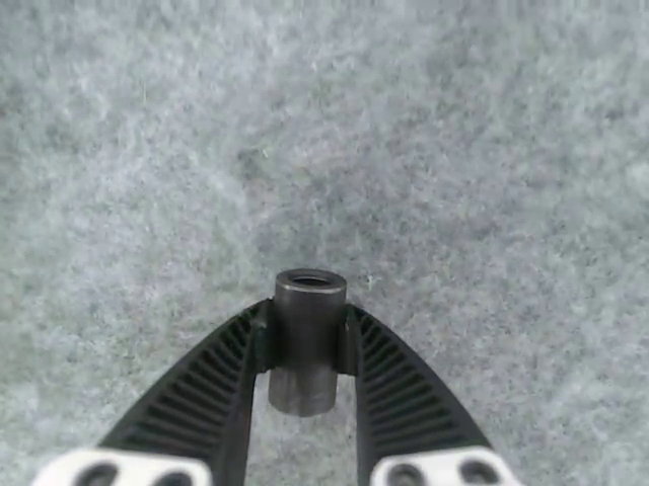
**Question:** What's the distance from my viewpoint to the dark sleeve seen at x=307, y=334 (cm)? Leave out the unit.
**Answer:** 11.5

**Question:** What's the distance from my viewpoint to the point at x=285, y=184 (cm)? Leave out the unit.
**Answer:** 14.7

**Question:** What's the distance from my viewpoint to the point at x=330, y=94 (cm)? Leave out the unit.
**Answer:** 14.6

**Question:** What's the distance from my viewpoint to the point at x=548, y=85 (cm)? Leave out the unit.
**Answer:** 14.5

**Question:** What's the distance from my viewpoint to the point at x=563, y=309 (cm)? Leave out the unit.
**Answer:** 14.8

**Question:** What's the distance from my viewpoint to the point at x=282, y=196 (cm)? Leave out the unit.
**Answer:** 14.7

